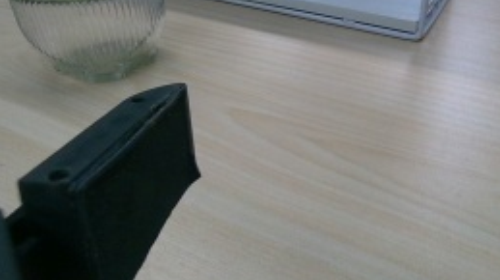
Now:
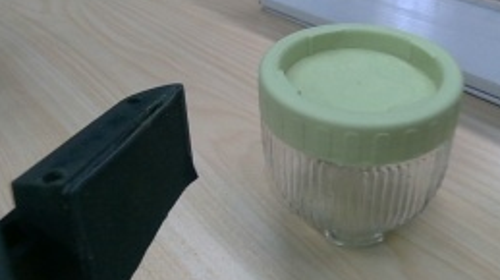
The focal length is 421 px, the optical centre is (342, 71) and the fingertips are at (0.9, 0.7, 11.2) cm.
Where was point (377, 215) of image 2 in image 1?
[115, 46]
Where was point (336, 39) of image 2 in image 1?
out of view
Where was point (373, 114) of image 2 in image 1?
out of view
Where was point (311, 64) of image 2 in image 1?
out of view
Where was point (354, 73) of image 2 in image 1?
out of view
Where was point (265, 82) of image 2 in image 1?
out of view
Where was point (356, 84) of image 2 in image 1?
out of view
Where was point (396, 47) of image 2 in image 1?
out of view
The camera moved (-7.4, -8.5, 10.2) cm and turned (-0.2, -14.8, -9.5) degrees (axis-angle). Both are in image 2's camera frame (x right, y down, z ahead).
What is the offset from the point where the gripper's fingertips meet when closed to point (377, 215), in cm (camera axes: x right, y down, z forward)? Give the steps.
Match in image 1: (115, 46)
Lens distortion: small
Corrected for the turn = (115, 46) rotated by (0.2, 14.8, 9.5) degrees = (247, 22)
Disparity in y = 22 - 215 = -193 px
Pixels from centre = 22 - 71 = -49 px
Depth = (focal length × move down - pixels from centre × move ahead) / disparity = (421 × (-8.5) - (-49) × 10.2) / (-193) = (-3578.5 - (-499.8)) / (-193) = -3078.7 / (-193) = 16.0 cm
Right of the camera = (x - centre x) × depth / focal length = (377 - 342) × 16.0 / 421 = 1.3 cm
Down from the camera = (y - centre y) × depth / focal length = (215 - 71) × 16.0 / 421 = 5.5 cm
From the fingertips = (right, down, depth) - fingertips = (1.3, 5.5, 16.0) - (0.9, 0.7, 11.2) = (0.4, 4.8, 4.8) cm
Would closing now pinch that exact spot? no
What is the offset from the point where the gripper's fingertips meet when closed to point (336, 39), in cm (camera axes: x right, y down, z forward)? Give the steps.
Match in image 1: out of view, so can't triangulate
Depth by eye ≈ 19.2 cm
Right of the camera = (x - centre x) × depth / focal length = (336 - 342) × 19.2 / 421 = -0.3 cm
Down from the camera = (y - centre y) × depth / focal length = (39 - 71) × 19.2 / 421 = -1.5 cm
From the fingertips = (right, down, depth) - fingertips = (-0.3, -1.5, 19.2) - (0.9, 0.7, 11.2) = (-1.2, -2.2, 8.0) cm
Would closing now pinch that exact spot? no
